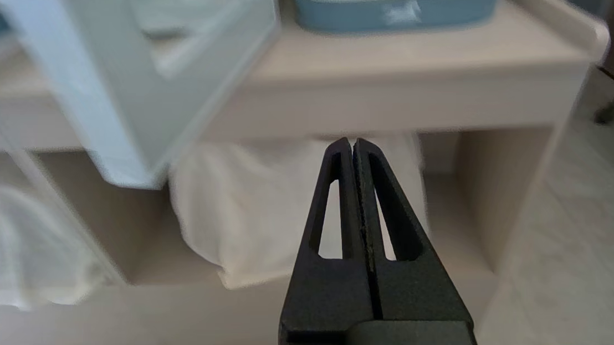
The distance from the camera to the spot at pixel 212,304 is 34 inches.
The distance from the camera to the spot at pixel 444,25 is 21 inches.
The distance from the camera to the spot at pixel 446,237 is 33 inches.
